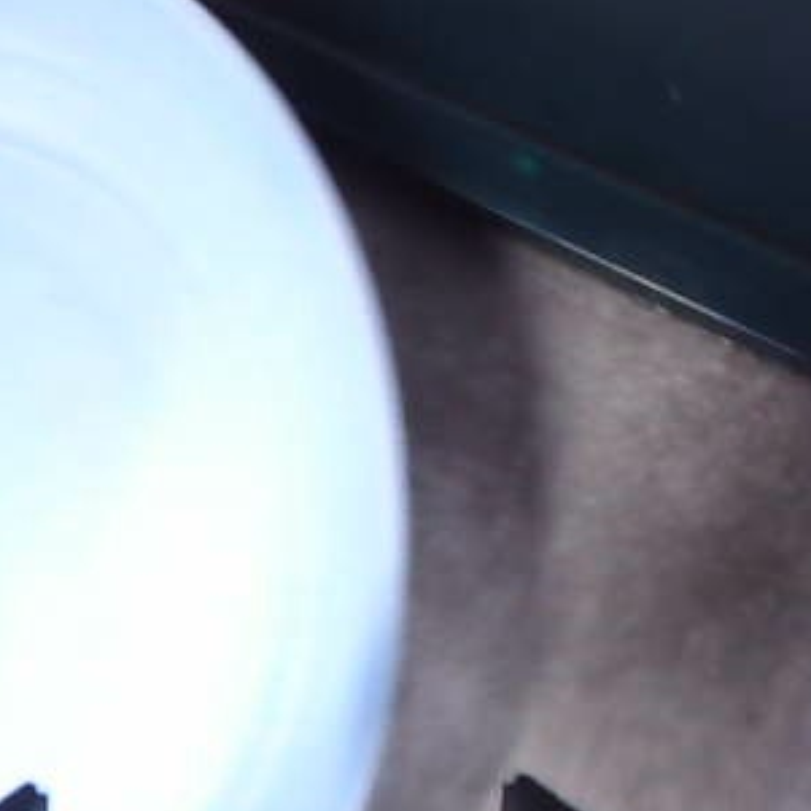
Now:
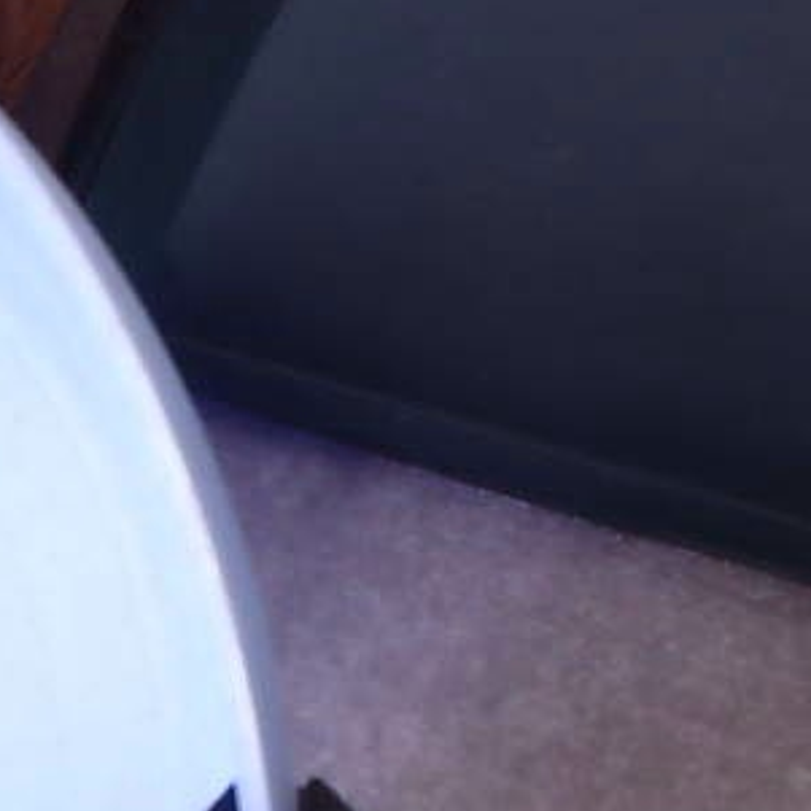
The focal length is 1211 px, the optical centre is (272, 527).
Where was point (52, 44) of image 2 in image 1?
out of view
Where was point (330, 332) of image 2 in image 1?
out of view
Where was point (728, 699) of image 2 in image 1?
out of view
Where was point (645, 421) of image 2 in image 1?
out of view
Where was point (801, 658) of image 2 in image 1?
out of view
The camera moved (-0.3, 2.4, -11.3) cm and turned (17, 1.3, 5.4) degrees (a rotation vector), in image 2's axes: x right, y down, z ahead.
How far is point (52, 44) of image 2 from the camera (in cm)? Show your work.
Same point in image 1: out of view, so can't triangulate
Depth by eye ≈ 36.3 cm
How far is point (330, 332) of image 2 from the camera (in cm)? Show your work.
Same point in image 1: out of view, so can't triangulate
Depth by eye ≈ 30.1 cm
